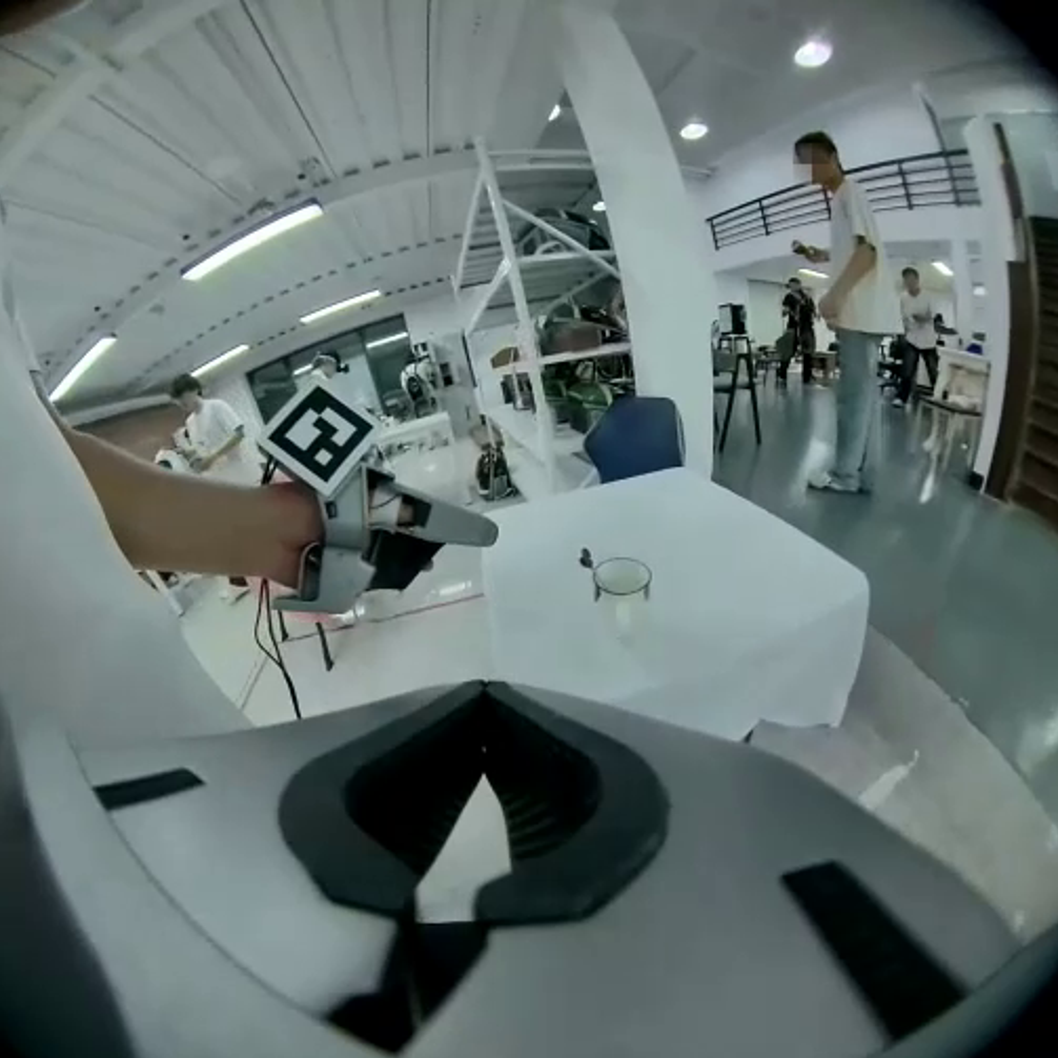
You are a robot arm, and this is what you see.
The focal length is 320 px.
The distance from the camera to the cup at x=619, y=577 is 43.6 cm.
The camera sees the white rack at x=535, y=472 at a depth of 243.9 cm.
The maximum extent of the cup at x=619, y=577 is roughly 11.3 cm.
